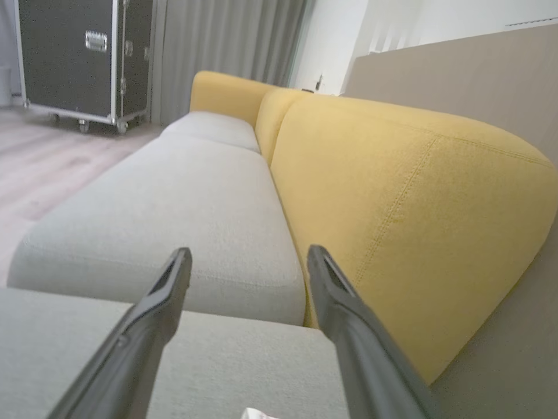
Pixel [55, 381] has a depth from the camera of 222 millimetres.
From the lens, pixel [392, 25] is about 1532 millimetres away.
Of pixel [265, 209] and pixel [302, 151], the lower depth value goes to pixel [265, 209].
Looking at pixel [6, 354] and pixel [306, 17], the one further back is pixel [306, 17].
By my estimate, pixel [128, 135] is 2489 millimetres from the camera.
